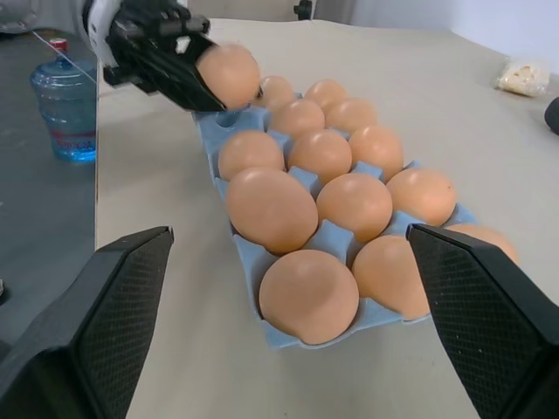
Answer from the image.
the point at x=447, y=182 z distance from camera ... 8.3 in
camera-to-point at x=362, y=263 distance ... 6.4 in
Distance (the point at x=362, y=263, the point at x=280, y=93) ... 7.2 in
